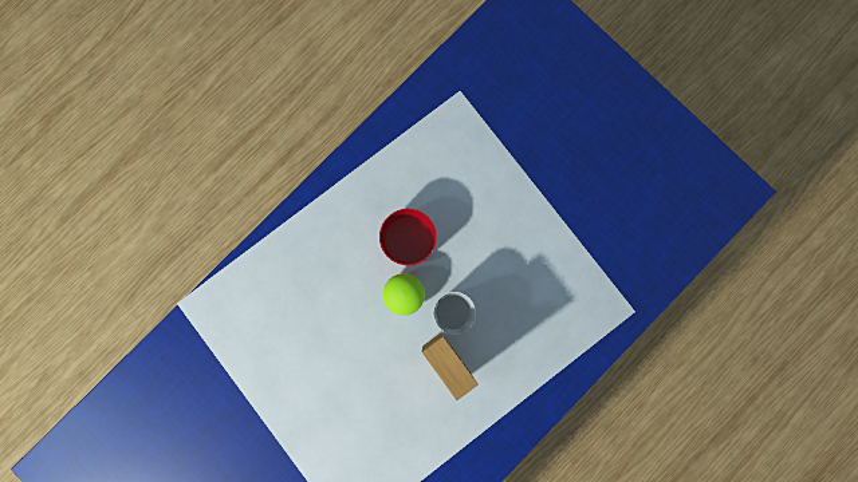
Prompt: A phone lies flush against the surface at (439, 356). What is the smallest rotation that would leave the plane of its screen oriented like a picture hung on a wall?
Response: Approximately 90 degrees.

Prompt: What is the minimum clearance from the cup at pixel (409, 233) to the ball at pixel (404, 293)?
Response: Approximately 12 millimeters.

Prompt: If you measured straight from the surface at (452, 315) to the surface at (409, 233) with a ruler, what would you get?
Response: Approximately 144 millimeters.

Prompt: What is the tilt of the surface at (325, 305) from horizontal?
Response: Approximately 0 degrees.

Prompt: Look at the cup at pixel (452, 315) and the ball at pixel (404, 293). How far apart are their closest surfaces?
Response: Approximately 19 millimeters.

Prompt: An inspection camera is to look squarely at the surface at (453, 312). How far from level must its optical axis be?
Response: Approximately 90 degrees.

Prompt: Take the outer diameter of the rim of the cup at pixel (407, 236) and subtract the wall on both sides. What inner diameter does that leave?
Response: Approximately 81 millimeters.

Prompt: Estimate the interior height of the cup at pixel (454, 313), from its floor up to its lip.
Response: Approximately 78 millimeters.

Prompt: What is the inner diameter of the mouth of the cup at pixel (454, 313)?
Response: Approximately 59 millimeters.

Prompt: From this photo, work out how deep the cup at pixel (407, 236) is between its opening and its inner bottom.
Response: Approximately 59 millimeters.

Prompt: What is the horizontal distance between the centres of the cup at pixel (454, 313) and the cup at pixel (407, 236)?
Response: Approximately 132 millimeters.

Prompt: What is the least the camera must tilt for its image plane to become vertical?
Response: Approximately 85 degrees.

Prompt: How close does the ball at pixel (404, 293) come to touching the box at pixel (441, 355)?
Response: Approximately 49 millimeters.

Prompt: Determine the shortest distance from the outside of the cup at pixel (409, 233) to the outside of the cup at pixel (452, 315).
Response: Approximately 59 millimeters.

